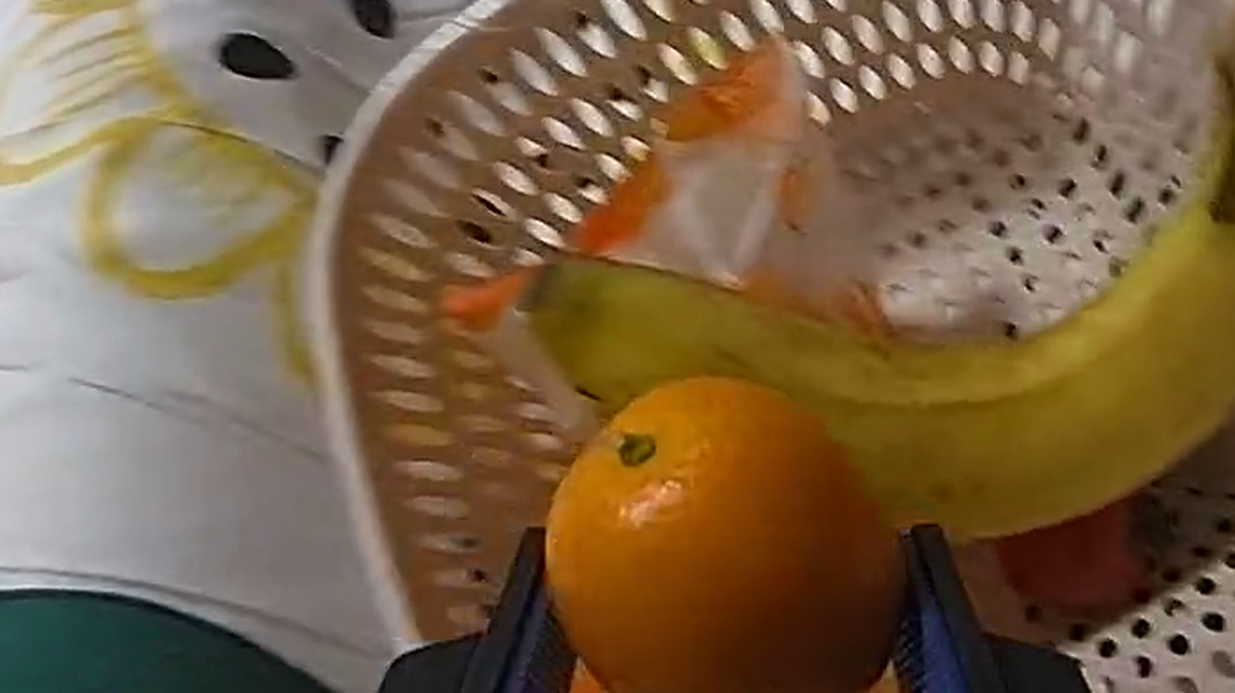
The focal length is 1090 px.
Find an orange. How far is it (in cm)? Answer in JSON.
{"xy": [717, 545], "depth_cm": 9.5}
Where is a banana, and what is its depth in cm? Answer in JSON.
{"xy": [982, 441], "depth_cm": 16.2}
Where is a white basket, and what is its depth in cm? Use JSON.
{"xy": [1002, 9], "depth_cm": 20.6}
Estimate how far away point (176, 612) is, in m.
0.147
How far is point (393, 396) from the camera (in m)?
0.190
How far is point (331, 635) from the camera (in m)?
0.160
